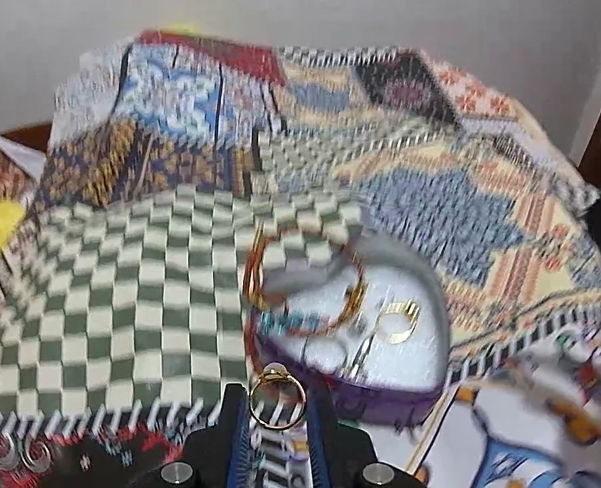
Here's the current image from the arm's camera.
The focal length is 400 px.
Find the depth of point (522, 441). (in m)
approximately 0.141 m
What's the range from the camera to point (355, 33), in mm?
approximately 1302 mm
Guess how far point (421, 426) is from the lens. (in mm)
approximately 175 mm
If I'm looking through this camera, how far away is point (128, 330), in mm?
approximately 192 mm
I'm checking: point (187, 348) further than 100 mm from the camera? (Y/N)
Y
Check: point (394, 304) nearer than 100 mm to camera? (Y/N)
N
